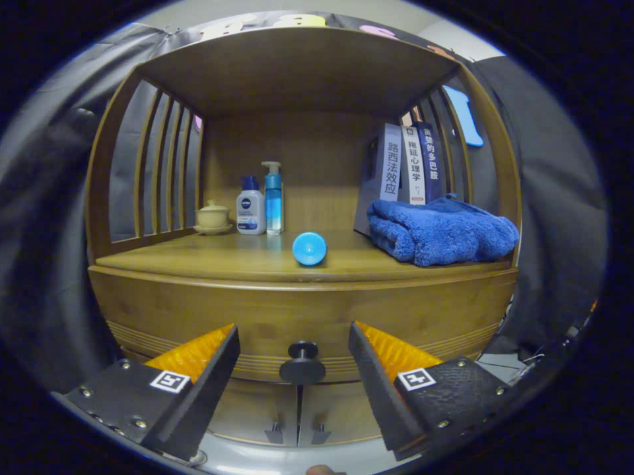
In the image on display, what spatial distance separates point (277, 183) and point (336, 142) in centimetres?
21.2

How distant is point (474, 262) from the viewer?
19.5 cm

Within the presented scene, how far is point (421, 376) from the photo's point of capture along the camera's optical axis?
6.4cm

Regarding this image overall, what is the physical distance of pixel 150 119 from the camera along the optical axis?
233 millimetres

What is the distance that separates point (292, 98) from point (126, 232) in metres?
0.612

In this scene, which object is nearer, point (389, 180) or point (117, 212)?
point (389, 180)

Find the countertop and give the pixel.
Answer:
(266, 260)

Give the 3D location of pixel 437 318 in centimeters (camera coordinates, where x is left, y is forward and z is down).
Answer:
(-12.2, 17.7, 8.9)

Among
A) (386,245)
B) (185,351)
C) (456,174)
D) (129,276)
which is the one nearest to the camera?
(185,351)

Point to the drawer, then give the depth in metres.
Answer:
(302, 316), 0.167 metres

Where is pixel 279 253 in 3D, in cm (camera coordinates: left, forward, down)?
(4.6, 26.1, 2.2)

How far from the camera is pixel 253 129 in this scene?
489mm

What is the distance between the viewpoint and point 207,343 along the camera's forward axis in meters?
0.103

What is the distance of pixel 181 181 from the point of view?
394mm

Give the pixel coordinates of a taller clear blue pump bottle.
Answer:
(273, 197)

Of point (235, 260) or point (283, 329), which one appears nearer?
point (283, 329)

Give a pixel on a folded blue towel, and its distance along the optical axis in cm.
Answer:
(441, 231), 18.6 cm

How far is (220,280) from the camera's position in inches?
6.76

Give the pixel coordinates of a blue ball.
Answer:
(310, 249)

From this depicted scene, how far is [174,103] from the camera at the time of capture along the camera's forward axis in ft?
1.009

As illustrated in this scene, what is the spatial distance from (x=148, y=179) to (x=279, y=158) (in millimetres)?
320

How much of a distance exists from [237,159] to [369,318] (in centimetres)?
51.6

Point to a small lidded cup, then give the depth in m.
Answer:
(213, 217), 0.418 m
